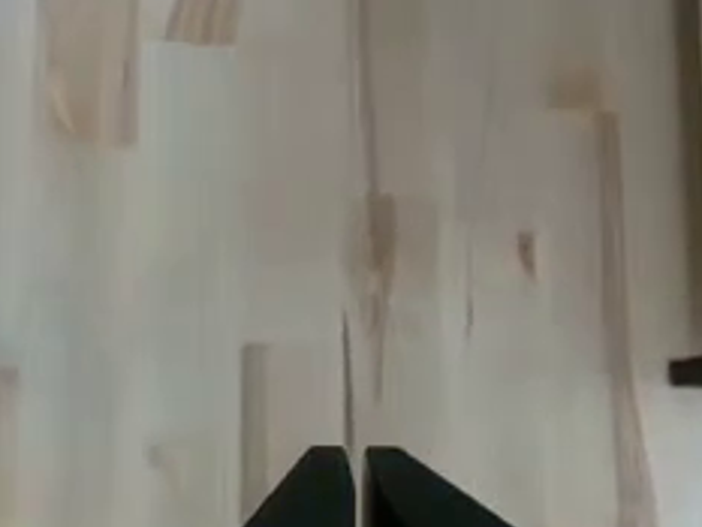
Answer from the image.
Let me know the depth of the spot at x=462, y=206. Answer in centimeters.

44.1

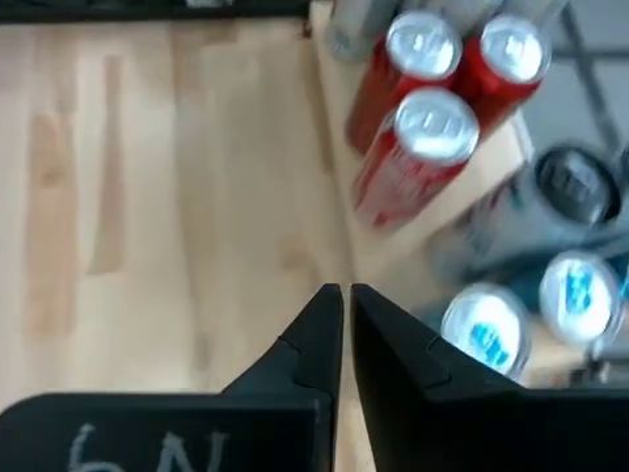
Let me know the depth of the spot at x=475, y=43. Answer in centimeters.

31.4

